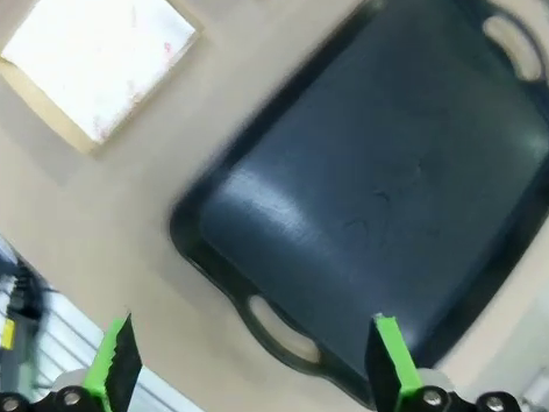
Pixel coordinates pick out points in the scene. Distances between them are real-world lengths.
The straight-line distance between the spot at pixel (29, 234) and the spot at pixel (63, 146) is 9 cm.
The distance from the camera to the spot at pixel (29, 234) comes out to 33 cm.
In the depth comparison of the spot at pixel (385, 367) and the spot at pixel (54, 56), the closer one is the spot at pixel (385, 367).
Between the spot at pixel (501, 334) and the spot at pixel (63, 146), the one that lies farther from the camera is the spot at pixel (501, 334).
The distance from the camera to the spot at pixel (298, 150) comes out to 36 cm.
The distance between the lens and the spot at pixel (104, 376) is 10 cm.
